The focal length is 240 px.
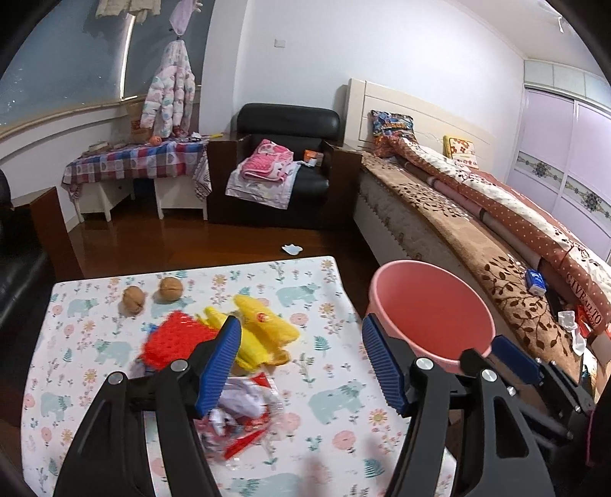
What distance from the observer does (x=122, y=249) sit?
115.4 cm

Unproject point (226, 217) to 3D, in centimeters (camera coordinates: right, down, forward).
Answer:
(-49.6, -26.9, 144.1)

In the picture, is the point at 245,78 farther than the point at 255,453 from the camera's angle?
Yes

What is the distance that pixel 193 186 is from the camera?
52.79 inches

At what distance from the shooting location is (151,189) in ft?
5.533

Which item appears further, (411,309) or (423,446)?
(411,309)

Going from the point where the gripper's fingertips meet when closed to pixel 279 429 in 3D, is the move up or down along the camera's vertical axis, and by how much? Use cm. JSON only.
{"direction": "down", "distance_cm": 13.1}

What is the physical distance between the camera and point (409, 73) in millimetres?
1472

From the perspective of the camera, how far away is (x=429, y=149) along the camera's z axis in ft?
4.938

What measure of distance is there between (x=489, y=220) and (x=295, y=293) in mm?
812

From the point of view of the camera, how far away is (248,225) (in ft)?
4.832

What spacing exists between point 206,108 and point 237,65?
43.8 centimetres

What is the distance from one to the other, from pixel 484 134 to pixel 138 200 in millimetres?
3512

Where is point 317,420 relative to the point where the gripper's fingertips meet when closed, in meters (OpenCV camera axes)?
(0.015, 0.127, 0.068)

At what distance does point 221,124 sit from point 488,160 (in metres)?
2.739

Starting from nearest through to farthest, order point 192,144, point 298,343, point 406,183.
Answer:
point 298,343
point 406,183
point 192,144

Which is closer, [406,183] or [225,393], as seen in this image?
[225,393]

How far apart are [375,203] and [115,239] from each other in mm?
1654

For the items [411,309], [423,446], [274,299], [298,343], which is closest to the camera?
[423,446]

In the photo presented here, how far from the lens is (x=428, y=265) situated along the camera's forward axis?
0.394m

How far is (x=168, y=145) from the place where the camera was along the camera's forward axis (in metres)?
1.146

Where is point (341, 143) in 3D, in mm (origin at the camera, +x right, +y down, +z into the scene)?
(300, -929, 1703)

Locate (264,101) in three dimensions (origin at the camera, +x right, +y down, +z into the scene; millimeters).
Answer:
(-323, -1318, 1622)

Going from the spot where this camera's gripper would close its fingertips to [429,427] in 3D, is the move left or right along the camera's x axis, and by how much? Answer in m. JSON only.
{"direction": "right", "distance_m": 0.035}

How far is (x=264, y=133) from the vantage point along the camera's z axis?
158.2 centimetres

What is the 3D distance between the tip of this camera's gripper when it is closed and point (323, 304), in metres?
0.210

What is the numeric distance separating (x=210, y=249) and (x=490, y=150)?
2876mm
